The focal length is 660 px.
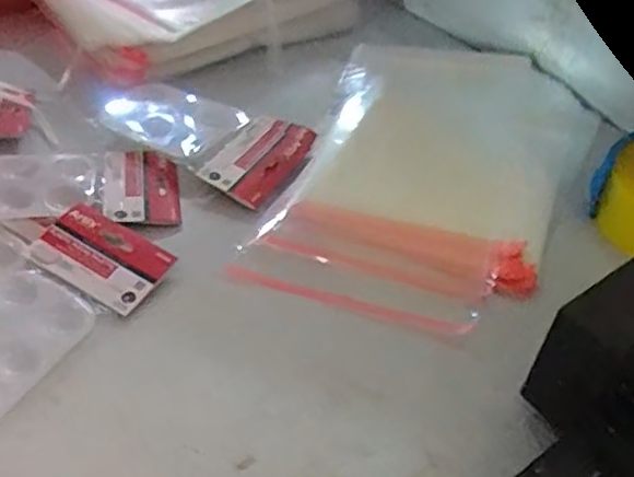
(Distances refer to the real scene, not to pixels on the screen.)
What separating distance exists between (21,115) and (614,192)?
0.549 metres

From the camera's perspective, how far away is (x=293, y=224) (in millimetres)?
569

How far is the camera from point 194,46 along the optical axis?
701 millimetres

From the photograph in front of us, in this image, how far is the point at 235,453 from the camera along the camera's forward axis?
407mm

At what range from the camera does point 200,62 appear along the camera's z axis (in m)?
0.704

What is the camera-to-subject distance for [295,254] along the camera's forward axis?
1.770ft

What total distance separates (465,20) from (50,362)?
0.583 m

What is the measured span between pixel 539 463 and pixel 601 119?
0.437 meters

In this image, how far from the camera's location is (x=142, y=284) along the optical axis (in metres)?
0.496

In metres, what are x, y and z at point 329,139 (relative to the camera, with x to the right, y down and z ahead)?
(0.013, -0.098, 0.653)

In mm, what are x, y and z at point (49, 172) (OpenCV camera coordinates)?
(-232, -58, 571)

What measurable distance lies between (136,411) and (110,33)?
564 millimetres

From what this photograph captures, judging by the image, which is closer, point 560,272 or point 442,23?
point 560,272

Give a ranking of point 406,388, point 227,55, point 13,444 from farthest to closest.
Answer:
point 227,55, point 406,388, point 13,444

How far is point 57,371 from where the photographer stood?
44.0cm

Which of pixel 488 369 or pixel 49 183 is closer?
pixel 488 369

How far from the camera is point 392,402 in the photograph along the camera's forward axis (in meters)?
0.442

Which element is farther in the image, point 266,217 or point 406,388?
point 266,217

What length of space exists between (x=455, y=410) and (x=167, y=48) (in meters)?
0.471

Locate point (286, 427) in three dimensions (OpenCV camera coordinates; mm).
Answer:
(-19, 121, 421)

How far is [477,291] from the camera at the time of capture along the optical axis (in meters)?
0.513

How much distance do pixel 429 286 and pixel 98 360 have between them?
0.254 meters

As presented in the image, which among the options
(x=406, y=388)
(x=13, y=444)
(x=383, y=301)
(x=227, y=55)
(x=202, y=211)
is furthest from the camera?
(x=227, y=55)
